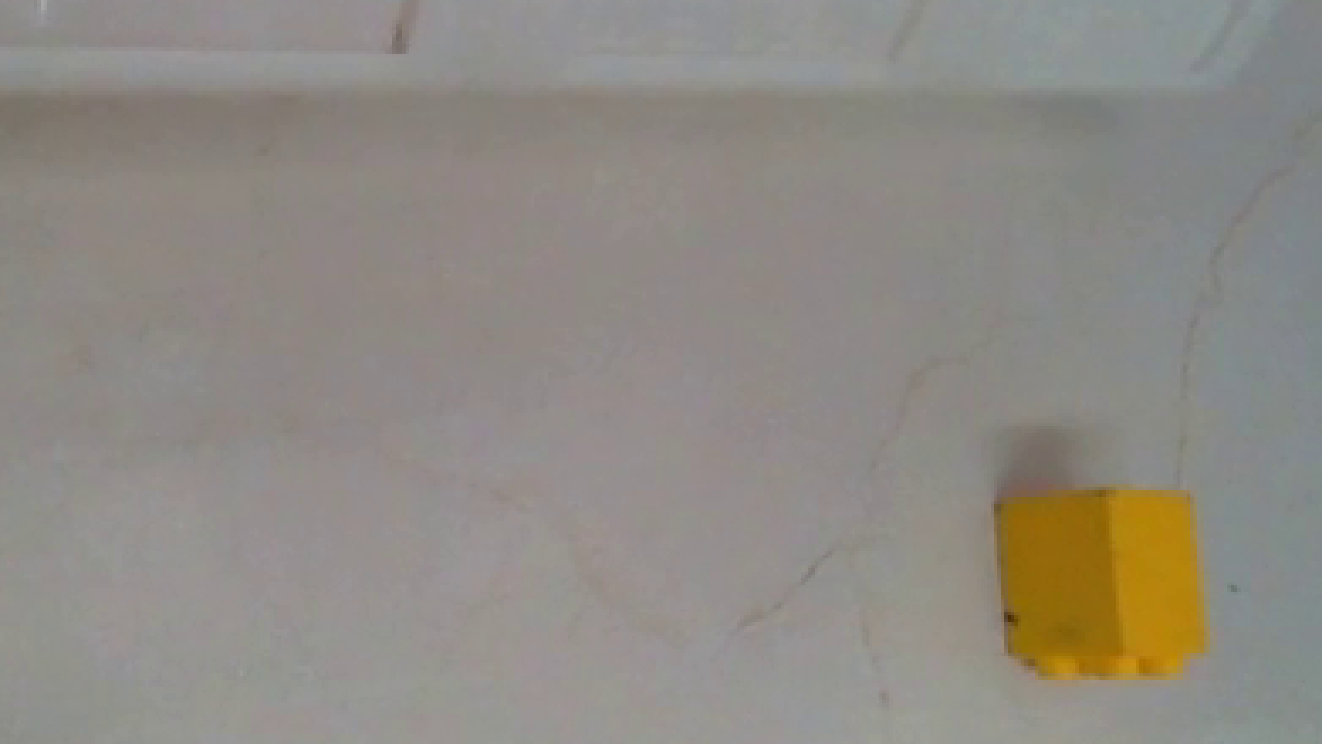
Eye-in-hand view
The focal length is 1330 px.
Quick one: is the yellow lego at (1100, 576) under 5.9 centimetres wide?
yes

